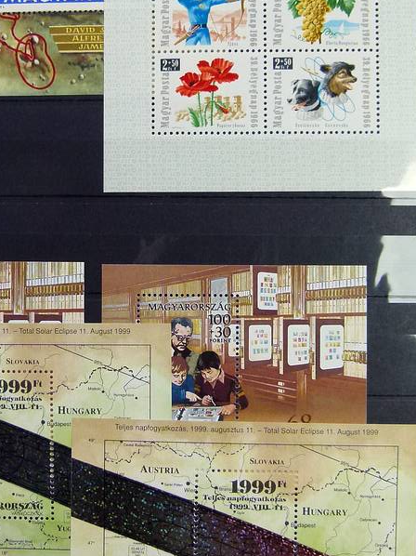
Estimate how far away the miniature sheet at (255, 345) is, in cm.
30.0
